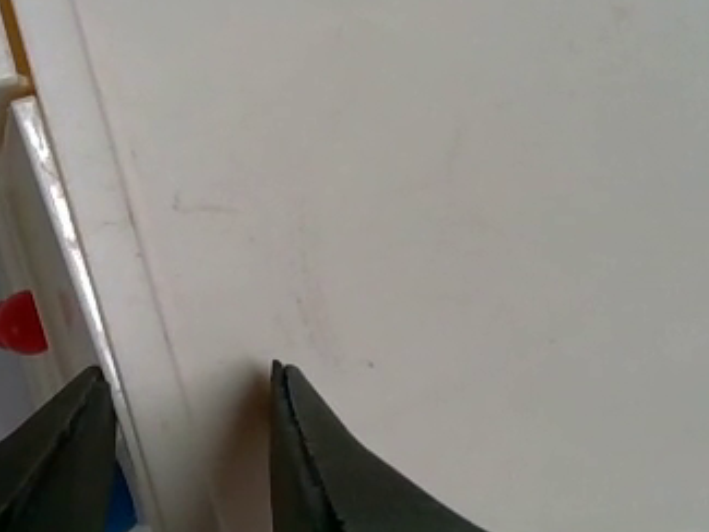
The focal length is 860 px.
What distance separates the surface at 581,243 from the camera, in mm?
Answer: 173 mm
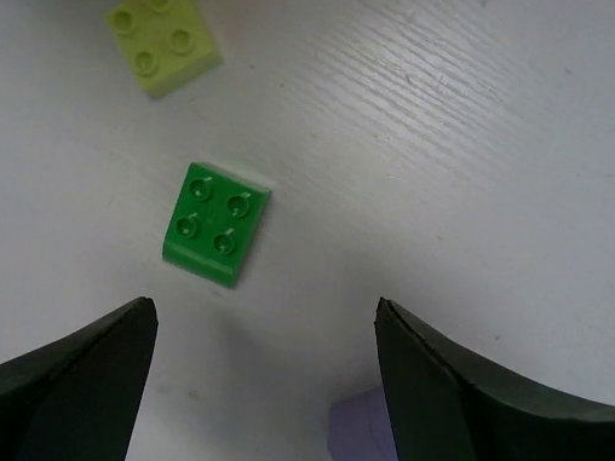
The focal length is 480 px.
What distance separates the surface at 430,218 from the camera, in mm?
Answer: 197 mm
